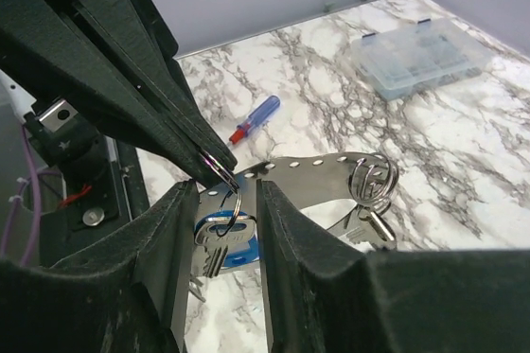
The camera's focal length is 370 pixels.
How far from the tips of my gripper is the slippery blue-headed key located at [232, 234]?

Approximately 2.5 cm

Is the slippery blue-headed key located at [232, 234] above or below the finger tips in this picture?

Below

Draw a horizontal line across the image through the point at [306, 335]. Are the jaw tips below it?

No

